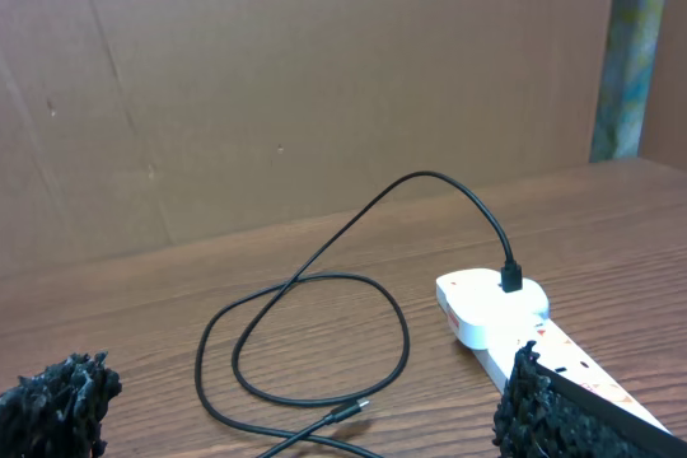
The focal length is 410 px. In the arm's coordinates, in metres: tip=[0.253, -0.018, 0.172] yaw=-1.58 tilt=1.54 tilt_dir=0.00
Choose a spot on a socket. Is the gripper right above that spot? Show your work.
Socket: pixel (503, 317)
Where the gripper would land: below the image
Offset right in the image ~ 0.116 m
Offset up in the image ~ 0.166 m
Image right, in the arm's axes = (cos(yaw), sin(yaw)) = (cos(-1.58), sin(-1.58)) = (-0.009, -1.000)
Image up, in the arm's axes = (-sin(yaw), cos(yaw)) = (1.000, -0.009)
Move = offset right * image right + offset up * image up = 0.116 * (-0.009, -1.000) + 0.166 * (1.000, -0.009) = (0.165, -0.117) m
Goal = tip + move = (0.253, -0.018) + (0.165, -0.117) = (0.418, -0.135) m
Length of the move = sqrt(0.165**2 + (-0.117)**2) = 0.202 m
Lined up (within 0.02 m)? 0.202 >= 0.02, so no
